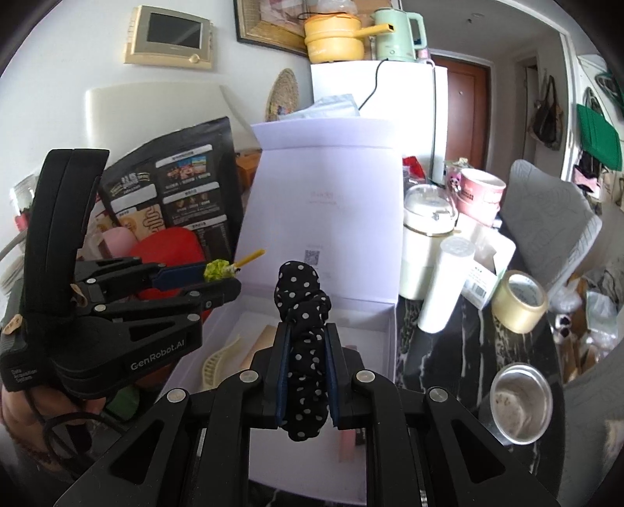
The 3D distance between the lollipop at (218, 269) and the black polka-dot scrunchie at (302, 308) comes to 0.09 m.
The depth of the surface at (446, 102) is 0.59 m.
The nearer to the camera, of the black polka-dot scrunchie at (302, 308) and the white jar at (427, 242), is the black polka-dot scrunchie.
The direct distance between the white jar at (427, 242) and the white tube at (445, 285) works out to 0.06 m.
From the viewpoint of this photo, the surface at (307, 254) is 0.31 m away.
